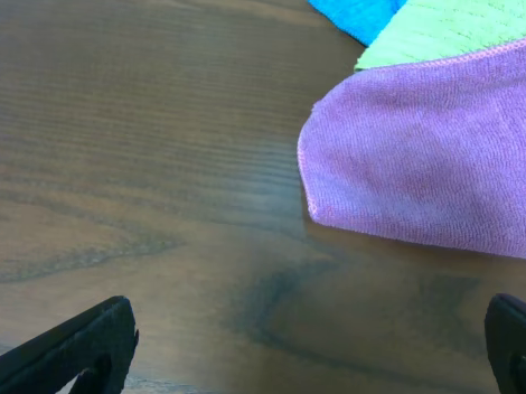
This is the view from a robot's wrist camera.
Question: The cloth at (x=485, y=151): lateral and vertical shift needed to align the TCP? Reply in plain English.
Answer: For a straight-on approach to the cloth at (x=485, y=151), shift the end effector 9.6cm to the right and 1.0cm up.

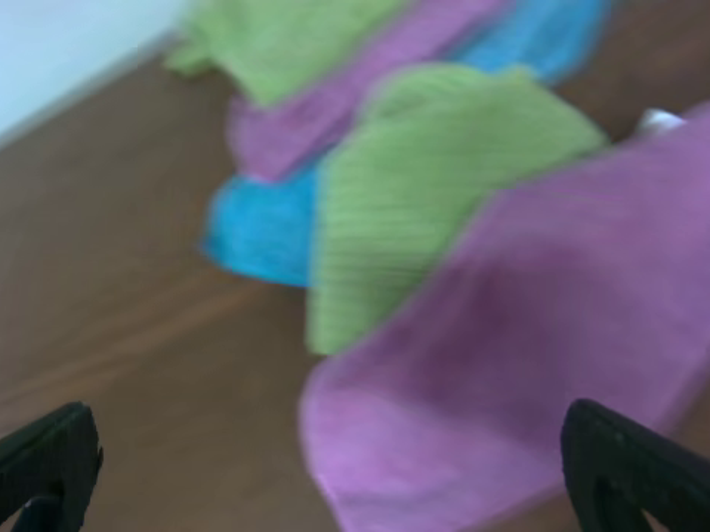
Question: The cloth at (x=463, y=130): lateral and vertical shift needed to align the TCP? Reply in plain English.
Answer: For a straight-on approach to the cloth at (x=463, y=130), shift the end effector 5.8cm to the right and 3.9cm up.

